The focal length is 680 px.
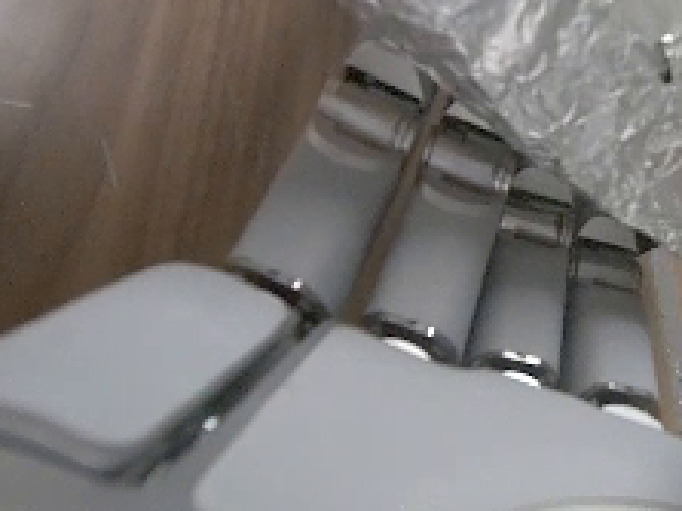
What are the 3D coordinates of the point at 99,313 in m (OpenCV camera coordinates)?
(-0.022, 0.005, 0.080)

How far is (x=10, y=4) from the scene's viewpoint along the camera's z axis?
22.5cm

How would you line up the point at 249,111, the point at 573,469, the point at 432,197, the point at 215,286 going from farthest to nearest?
the point at 249,111 > the point at 432,197 > the point at 215,286 > the point at 573,469

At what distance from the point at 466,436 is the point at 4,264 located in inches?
6.30

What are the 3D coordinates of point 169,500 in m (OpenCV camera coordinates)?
(-0.012, 0.018, 0.064)

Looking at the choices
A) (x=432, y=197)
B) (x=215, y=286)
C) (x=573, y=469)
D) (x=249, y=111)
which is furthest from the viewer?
(x=249, y=111)

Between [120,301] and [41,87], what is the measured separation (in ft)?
0.514

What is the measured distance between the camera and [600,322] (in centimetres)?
10.3

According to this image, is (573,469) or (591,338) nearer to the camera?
(573,469)

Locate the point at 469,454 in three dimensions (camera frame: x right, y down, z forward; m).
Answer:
(0.012, 0.017, 0.065)

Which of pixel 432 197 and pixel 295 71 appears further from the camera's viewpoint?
pixel 295 71

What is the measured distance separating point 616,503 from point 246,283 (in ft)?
0.161

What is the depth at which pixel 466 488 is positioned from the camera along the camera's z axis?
0.062 metres

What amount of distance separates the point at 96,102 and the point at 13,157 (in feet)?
0.088

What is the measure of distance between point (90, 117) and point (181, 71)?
1.30 inches

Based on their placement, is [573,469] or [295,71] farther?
[295,71]

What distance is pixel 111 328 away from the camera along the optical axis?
7.8 cm

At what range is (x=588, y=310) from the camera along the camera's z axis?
104 millimetres

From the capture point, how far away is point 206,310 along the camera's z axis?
82 mm

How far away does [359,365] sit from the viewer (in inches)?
2.98

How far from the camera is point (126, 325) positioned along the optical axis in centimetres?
7.9

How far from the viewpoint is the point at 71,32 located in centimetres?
23.0
